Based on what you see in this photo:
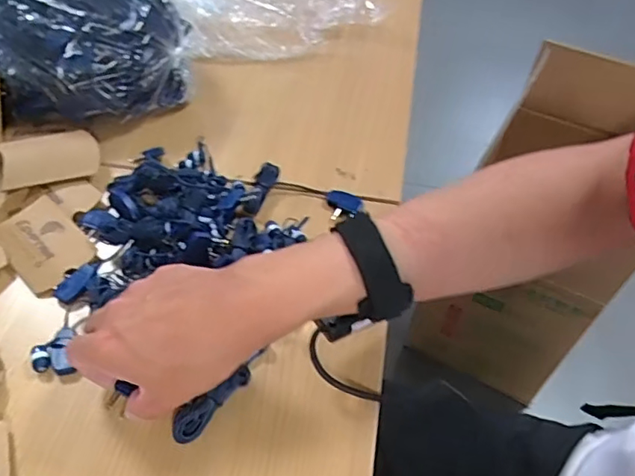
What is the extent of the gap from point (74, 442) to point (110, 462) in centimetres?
3.0

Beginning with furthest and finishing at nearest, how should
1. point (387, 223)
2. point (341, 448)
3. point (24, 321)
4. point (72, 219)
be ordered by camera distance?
point (72, 219)
point (24, 321)
point (341, 448)
point (387, 223)

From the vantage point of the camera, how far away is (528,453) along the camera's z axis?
52.4 cm

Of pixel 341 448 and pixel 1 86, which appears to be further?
pixel 1 86

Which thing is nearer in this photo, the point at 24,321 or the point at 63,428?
the point at 63,428

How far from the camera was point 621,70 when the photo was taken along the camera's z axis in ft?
3.634

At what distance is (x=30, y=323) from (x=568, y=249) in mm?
396

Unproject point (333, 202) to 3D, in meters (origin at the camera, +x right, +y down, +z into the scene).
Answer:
(0.015, -0.033, 0.500)

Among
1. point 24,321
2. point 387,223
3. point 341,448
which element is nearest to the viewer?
point 387,223

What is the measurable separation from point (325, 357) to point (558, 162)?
0.697 ft

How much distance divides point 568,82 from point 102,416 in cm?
108.3

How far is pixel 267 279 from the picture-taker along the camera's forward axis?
31.6cm

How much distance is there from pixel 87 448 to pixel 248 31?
497 millimetres

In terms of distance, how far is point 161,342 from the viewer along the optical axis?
1.033 ft

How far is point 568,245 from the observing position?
1.138 ft

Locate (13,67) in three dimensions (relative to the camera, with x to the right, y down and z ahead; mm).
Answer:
(-286, -161, 518)

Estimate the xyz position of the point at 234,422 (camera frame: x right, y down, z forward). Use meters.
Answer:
(-0.056, 0.125, 0.374)

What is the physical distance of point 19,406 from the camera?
0.385 m

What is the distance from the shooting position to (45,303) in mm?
440

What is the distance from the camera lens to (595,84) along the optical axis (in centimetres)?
111.9

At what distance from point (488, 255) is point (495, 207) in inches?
1.30

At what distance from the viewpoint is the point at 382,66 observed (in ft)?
2.325

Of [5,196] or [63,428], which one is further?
[5,196]
